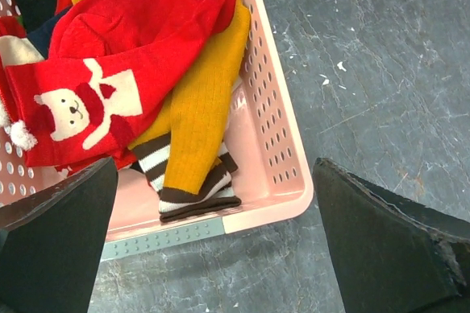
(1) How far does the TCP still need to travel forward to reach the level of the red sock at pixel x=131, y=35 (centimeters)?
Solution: 15.0 centimeters.
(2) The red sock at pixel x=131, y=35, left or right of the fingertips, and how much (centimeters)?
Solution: Left: 6.8 centimeters.
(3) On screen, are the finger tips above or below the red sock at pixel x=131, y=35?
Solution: Below.
